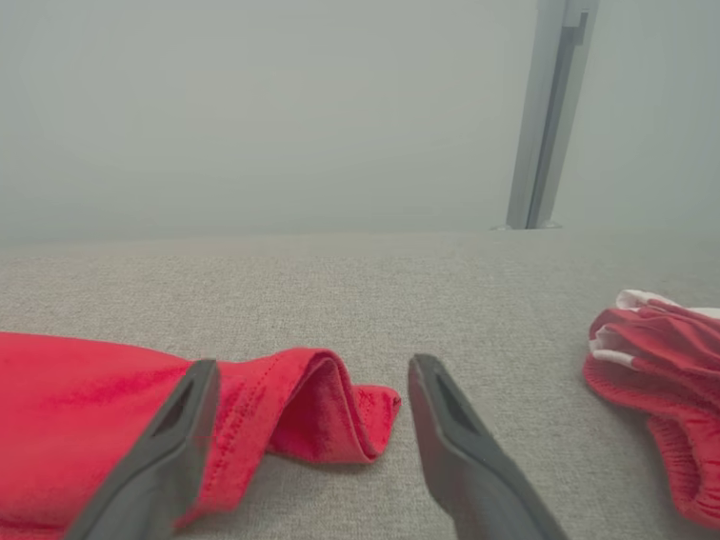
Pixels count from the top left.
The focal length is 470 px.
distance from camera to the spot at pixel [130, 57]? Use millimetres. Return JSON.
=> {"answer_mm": 609}
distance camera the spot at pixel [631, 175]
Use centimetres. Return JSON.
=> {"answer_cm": 70.8}
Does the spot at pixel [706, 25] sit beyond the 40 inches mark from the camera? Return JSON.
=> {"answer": false}
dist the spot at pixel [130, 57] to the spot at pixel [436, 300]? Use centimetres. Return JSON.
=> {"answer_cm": 54.4}
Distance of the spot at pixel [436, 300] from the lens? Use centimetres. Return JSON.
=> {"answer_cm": 30.5}
